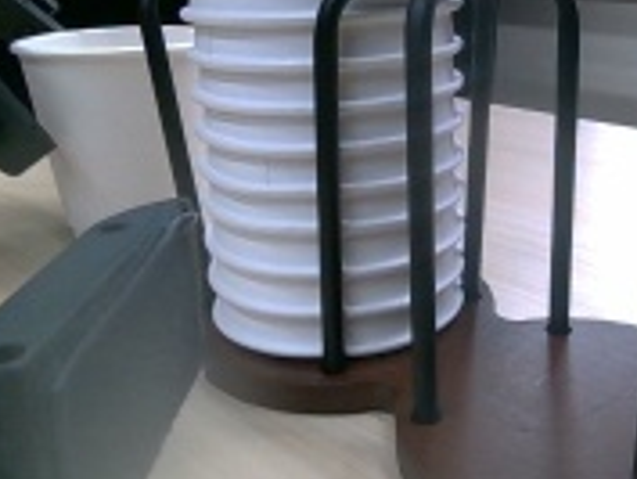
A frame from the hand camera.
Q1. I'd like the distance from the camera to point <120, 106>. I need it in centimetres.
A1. ~33.1 centimetres

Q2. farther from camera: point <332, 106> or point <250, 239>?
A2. point <250, 239>

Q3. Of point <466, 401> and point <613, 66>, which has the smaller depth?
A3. point <466, 401>

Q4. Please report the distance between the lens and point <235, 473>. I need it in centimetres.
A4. ~21.9 centimetres

